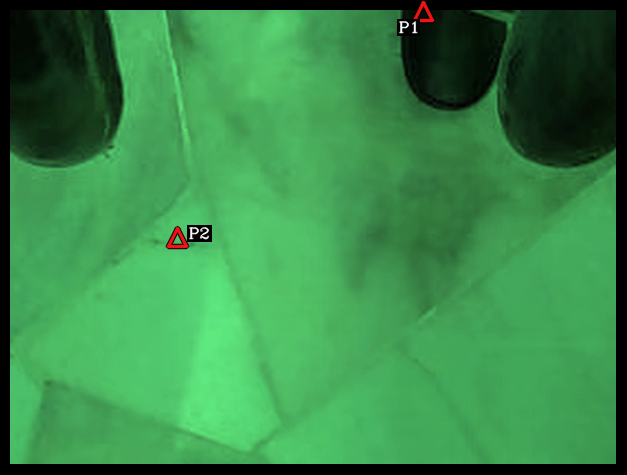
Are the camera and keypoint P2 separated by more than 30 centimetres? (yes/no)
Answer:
Yes
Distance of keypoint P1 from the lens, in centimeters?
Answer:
58.0
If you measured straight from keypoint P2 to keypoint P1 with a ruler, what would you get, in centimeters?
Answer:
22.9
